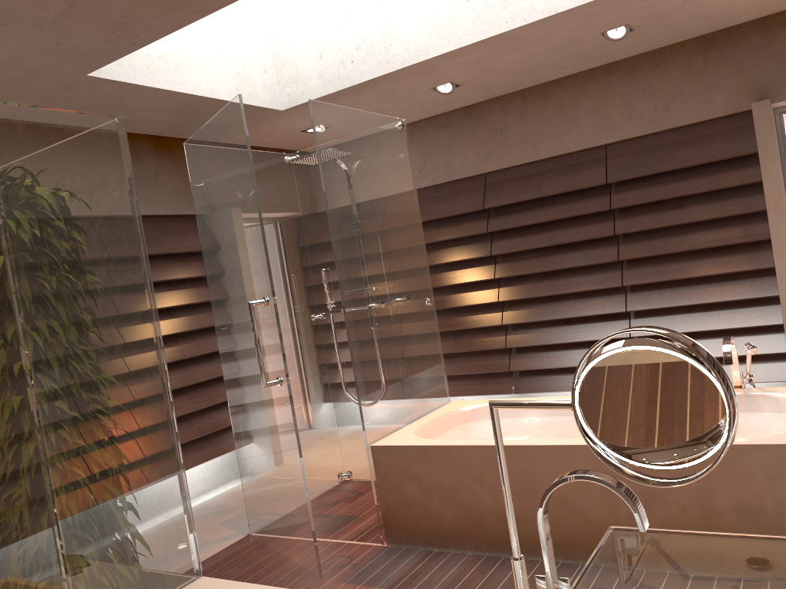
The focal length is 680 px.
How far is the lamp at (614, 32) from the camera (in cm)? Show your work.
Endpoints: (604, 37), (632, 28)
Real size ≈ 17.3 cm
Apparent size = √((632 - 604)² + (37 - 28)²) = 29 px
Depth = focal length × real size / apparent size = 680 × 17.3 / 29 = 405.7 cm
